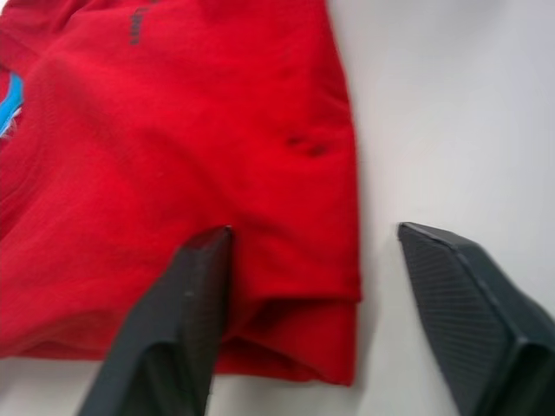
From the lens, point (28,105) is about 5.6 inches away.
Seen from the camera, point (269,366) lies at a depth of 3.4 inches.
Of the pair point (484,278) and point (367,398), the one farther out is point (367,398).
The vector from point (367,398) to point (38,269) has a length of 3.9 inches.
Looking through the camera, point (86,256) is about 3.9 inches away.
